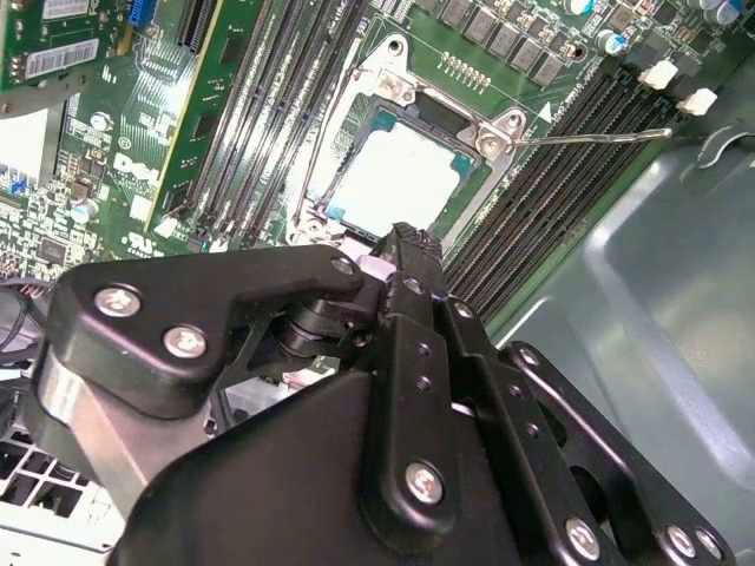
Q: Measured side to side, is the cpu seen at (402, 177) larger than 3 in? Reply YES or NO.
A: NO
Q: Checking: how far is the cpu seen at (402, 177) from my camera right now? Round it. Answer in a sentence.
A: The cpu seen at (402, 177) lies at roughly 8 in from the camera.
